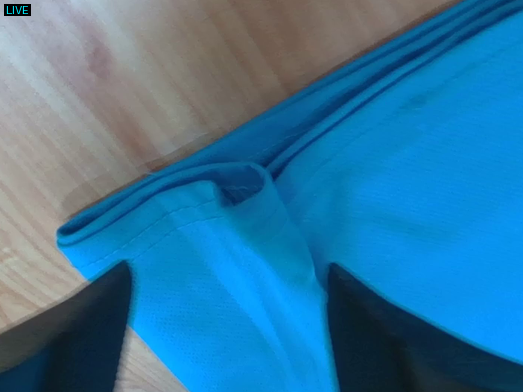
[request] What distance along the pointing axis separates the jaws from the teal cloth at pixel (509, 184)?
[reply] 1.5 in.
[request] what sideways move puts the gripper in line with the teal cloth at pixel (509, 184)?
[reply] 4.0 in to the right.
